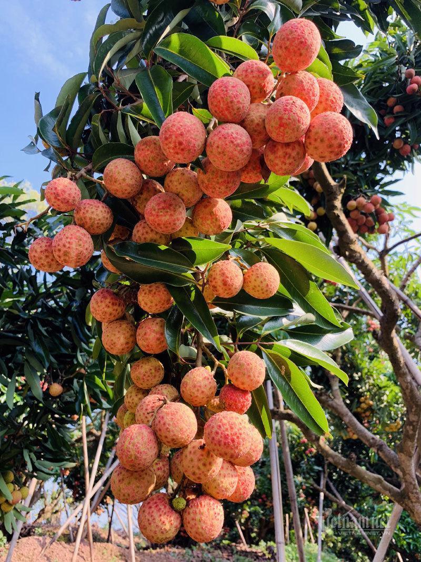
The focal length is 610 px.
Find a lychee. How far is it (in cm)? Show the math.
Location: (296, 45)
Edges: (282, 71), (309, 19)
Apparent size = sqrt((309 - 282)**2 + (71 - 19)**2) = 59 px
Physical size ~ 3.8 cm
Depth = focal length * physical size / apparent size = 610 * 3.8 / 59 = 39.3 cm
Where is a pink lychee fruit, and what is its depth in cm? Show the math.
Location: (182, 137)
Edges: (180, 111), (184, 163)
Apparent size = sqrt((184 - 180)**2 + (163 - 111)**2) = 52 px
Physical size ~ 3.3 cm
Depth = focal length * physical size / apparent size = 610 * 3.3 / 52 = 38.7 cm
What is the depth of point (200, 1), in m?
0.45
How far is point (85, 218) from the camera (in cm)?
41.4
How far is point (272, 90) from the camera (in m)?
0.42
